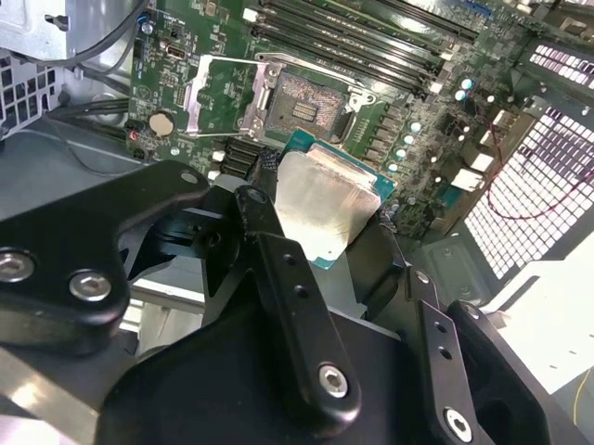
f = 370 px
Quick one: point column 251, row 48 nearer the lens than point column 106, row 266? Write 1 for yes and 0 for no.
0
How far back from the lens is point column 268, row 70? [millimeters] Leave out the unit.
286
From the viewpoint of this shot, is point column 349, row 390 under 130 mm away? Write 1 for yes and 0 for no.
1
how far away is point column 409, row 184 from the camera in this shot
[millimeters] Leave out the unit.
349
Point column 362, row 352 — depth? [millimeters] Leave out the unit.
79
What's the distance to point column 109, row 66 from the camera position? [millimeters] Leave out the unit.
307
